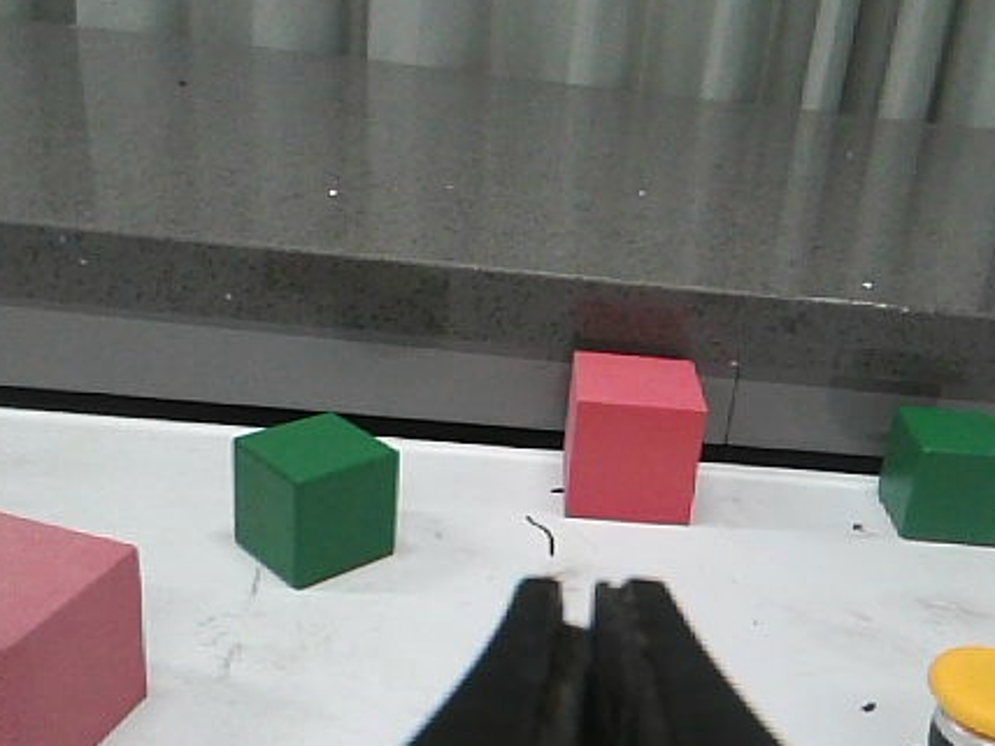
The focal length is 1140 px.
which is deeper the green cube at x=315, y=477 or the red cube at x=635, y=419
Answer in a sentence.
That would be the red cube.

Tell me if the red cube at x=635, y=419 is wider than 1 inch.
yes

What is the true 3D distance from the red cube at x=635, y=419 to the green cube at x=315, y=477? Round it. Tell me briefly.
6 inches

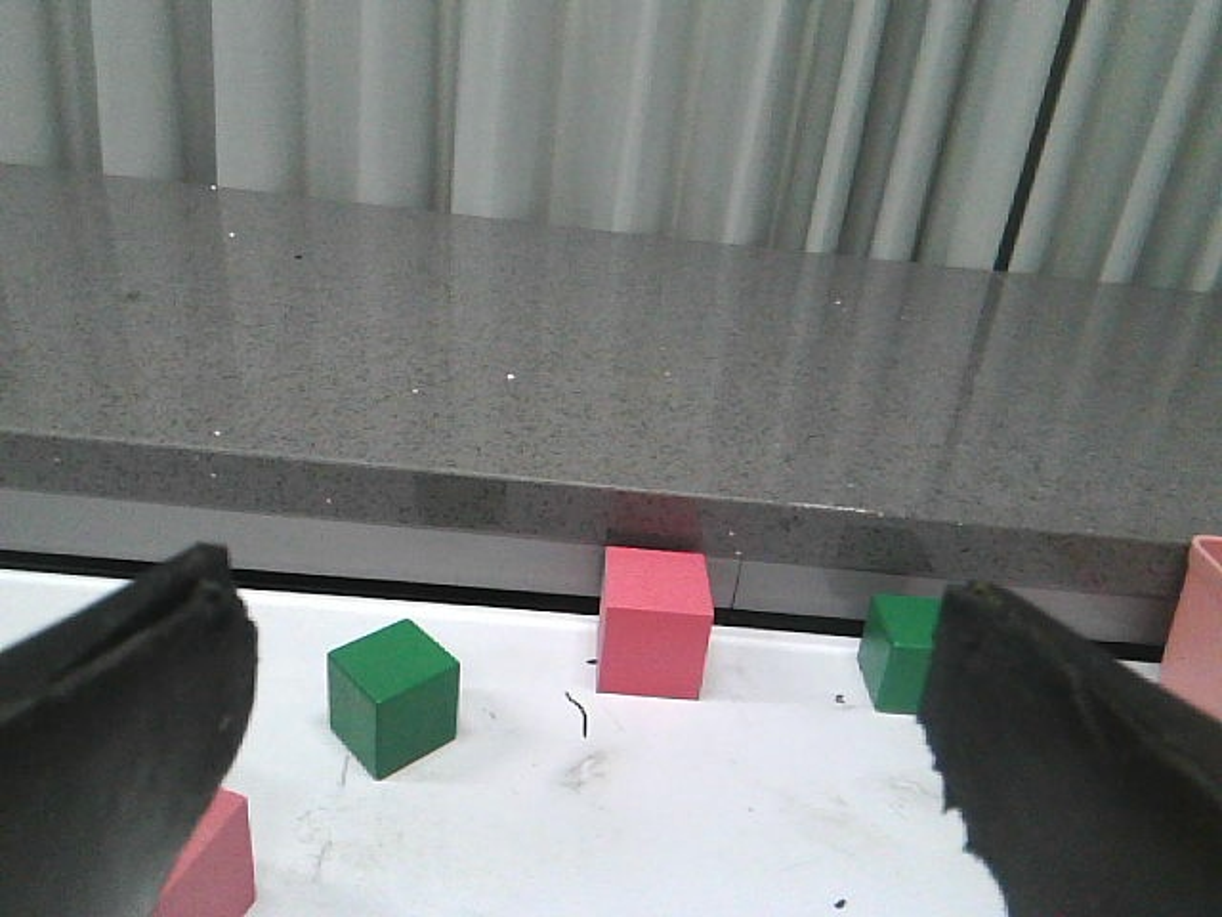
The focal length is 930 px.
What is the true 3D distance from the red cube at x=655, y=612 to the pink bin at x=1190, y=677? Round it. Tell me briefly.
13 inches

